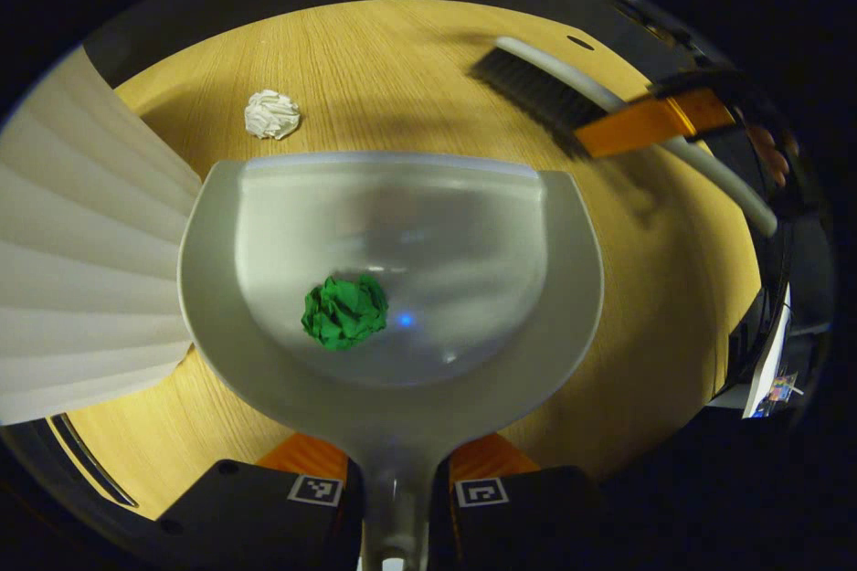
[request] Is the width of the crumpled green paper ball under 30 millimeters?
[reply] nope
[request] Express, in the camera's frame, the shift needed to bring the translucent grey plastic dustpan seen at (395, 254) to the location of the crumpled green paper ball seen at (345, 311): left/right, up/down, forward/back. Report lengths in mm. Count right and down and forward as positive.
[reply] [-24, 34, -17]
